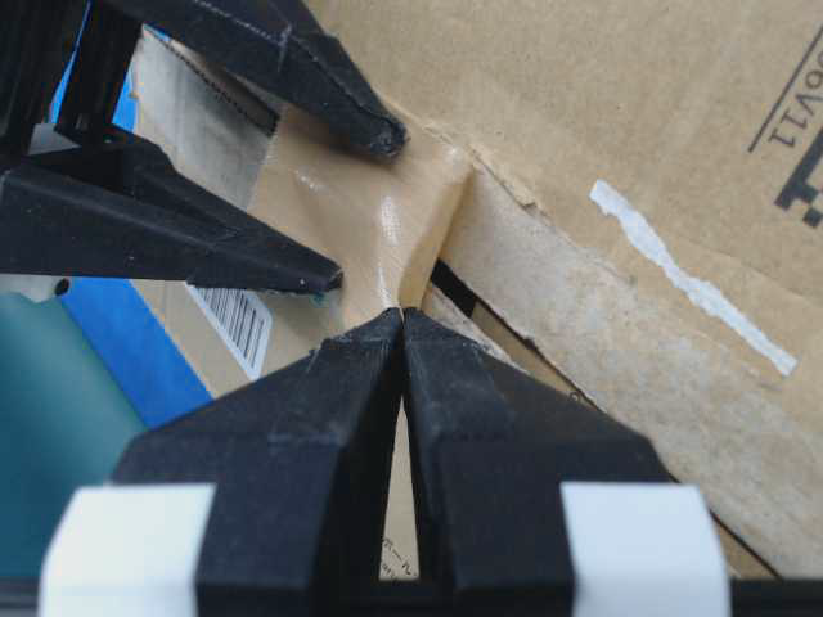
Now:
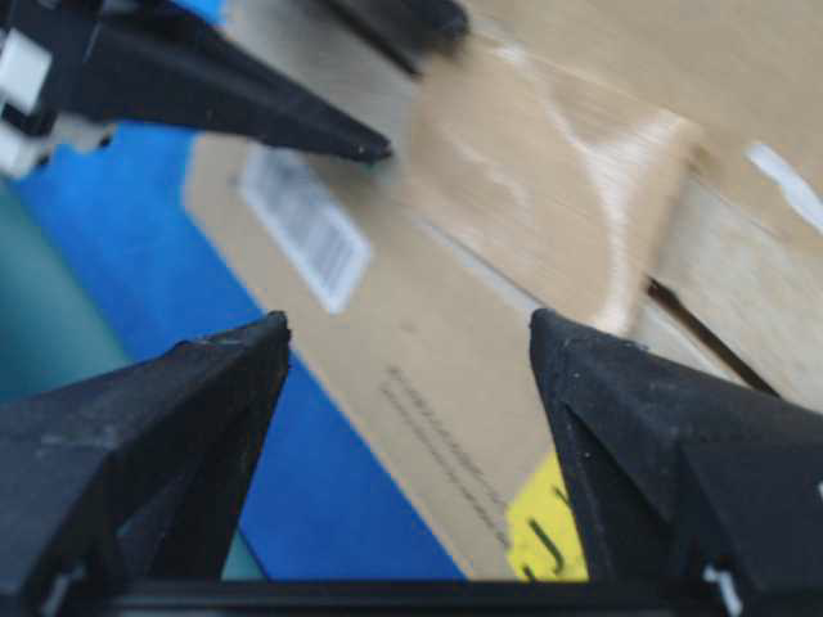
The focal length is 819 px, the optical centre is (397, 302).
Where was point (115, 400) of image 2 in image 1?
on the gripper
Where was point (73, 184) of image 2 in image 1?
hidden
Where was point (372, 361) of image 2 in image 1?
hidden
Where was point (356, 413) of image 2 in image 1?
hidden
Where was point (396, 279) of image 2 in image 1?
[302, 348]
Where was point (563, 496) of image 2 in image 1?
hidden
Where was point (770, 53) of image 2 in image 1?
[591, 83]
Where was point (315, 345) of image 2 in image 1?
hidden
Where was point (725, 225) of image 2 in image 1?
[574, 270]
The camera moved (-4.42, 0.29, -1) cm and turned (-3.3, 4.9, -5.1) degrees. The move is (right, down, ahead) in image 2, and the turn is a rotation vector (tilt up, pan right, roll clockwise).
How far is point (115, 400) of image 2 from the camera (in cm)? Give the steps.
Same point in image 1: it moves with the camera, so can't triangulate
Depth by eye ≈ 8.8 cm
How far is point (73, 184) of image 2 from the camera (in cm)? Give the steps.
Same point in image 1: hidden, so can't triangulate
Depth by eye ≈ 58.6 cm
